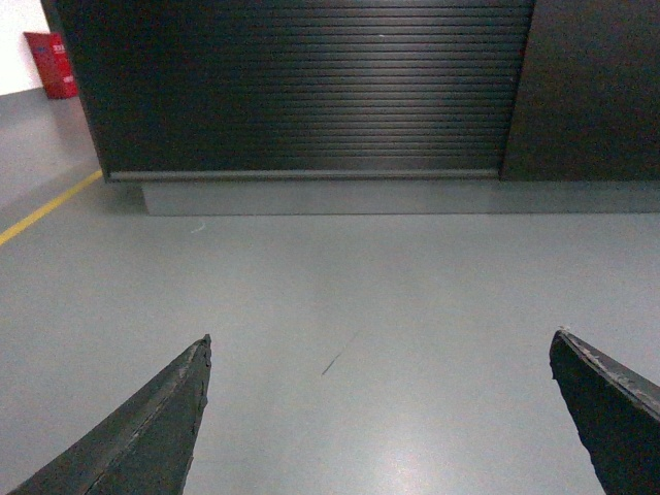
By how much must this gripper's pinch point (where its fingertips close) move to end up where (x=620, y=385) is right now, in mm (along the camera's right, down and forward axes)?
(44, 2, -24)

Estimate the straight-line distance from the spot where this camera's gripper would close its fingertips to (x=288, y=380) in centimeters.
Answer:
78.4

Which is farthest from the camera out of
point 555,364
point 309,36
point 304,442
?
point 309,36

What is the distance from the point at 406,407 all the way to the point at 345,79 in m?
0.96

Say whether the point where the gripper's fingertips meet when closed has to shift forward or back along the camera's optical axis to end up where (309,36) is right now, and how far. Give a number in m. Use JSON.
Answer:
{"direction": "forward", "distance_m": 1.092}

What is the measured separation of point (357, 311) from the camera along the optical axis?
1038 millimetres

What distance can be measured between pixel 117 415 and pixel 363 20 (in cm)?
130.8

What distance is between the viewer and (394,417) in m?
0.75

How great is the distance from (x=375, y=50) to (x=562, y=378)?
1.29m

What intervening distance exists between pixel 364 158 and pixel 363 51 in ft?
1.07

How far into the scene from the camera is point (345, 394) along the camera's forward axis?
2.632 feet

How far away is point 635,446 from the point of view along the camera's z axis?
2.84 inches

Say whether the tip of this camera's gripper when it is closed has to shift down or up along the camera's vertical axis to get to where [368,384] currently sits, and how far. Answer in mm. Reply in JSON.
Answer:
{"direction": "down", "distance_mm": 232}

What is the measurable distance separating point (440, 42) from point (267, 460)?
1162mm

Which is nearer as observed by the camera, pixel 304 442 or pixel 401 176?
pixel 304 442

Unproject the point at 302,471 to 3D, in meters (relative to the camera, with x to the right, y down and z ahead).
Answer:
(-0.060, 0.350, 0.667)

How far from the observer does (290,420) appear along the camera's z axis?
0.76m

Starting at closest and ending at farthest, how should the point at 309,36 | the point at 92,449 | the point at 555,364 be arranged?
the point at 92,449 → the point at 555,364 → the point at 309,36

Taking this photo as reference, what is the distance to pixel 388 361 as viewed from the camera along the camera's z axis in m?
0.87

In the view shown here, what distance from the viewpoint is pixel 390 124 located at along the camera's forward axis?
132.5 cm

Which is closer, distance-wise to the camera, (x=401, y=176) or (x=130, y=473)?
(x=130, y=473)

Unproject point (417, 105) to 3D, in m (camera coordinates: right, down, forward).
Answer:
(0.241, -0.468, 1.290)

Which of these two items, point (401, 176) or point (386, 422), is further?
point (401, 176)

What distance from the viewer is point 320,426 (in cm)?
74.2

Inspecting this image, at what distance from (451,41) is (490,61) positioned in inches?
5.06

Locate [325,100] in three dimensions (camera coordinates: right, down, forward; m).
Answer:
(-0.045, -0.482, 1.283)

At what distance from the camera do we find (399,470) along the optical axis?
0.67 metres
